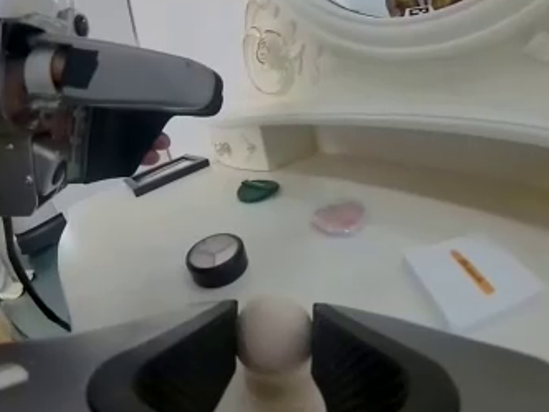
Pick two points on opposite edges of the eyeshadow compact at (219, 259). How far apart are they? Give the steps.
Physical size ≈ 4.7 cm
Endpoints: (187, 270), (245, 251)
Apparent size = sqrt((245 - 187)^2 + (270 - 251)^2) = 61 px
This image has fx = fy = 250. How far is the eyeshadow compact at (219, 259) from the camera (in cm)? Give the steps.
Depth = focal length * physical size / apparent size = 250 * 4.7 / 61 = 19.3 cm
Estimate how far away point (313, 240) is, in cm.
21.2
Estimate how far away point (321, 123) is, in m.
0.26
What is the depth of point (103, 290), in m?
0.19
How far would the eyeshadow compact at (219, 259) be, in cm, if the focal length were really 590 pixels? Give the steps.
Depth = focal length * physical size / apparent size = 590 * 4.7 / 61 = 45.5 cm
